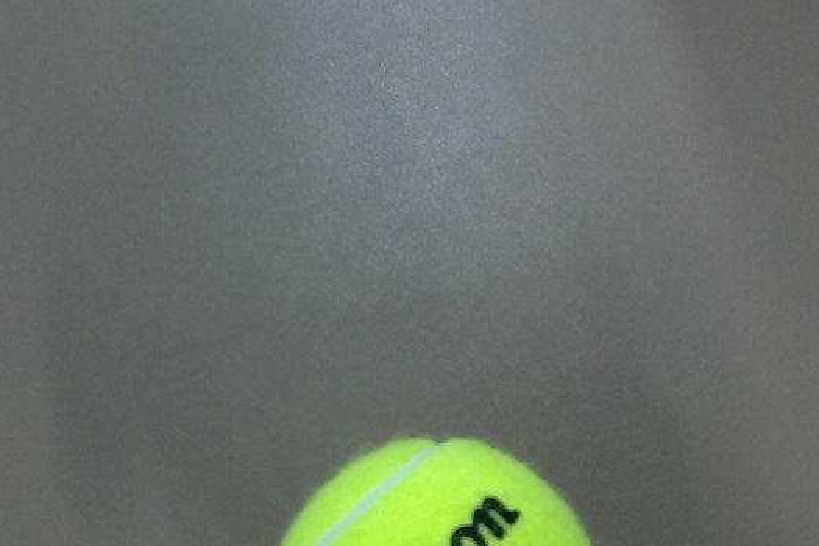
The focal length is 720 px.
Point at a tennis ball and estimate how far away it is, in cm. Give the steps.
Location: (423, 518)
Edges: (297, 517), (574, 517)
Apparent size = 574 - 297 = 277 px
True size ≈ 5.5 cm
Depth = focal length × true size / apparent size = 720 × 5.5 / 277 = 14.3 cm
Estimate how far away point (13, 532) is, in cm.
18.6
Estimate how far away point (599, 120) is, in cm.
22.2
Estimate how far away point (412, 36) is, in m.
0.232
